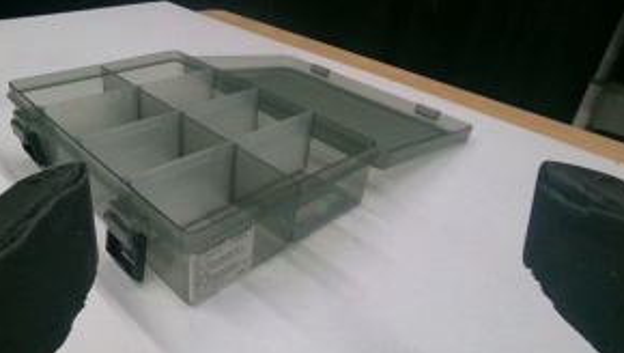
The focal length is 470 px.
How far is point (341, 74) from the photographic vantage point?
0.475 m

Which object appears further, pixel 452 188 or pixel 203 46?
pixel 203 46

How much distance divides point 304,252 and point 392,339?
6.1 cm

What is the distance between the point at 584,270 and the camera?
3.11 inches

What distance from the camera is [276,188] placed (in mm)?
213

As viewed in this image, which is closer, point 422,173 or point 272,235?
point 272,235

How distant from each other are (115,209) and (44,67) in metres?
0.285

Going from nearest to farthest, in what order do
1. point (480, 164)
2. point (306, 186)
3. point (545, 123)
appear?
point (306, 186) → point (480, 164) → point (545, 123)

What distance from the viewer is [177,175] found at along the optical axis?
22.2 cm

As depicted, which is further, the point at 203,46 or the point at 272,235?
the point at 203,46

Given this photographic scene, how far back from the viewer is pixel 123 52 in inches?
18.29

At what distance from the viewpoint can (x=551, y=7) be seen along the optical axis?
1763 mm

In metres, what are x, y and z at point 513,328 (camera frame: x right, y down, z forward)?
(0.090, 0.068, 0.224)

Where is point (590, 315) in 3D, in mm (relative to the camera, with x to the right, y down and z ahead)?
(43, 22, 79)

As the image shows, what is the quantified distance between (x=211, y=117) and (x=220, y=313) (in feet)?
0.429

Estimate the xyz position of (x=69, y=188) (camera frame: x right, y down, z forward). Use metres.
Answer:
(-0.041, 0.002, 0.075)

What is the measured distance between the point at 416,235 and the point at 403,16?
1433 mm

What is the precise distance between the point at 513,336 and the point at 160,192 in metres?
0.173

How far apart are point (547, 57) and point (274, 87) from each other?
5.669 feet

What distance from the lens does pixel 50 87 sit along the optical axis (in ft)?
0.966

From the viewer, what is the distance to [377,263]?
24.7 centimetres

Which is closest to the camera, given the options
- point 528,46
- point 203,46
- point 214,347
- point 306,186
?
point 214,347

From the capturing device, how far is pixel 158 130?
0.260m
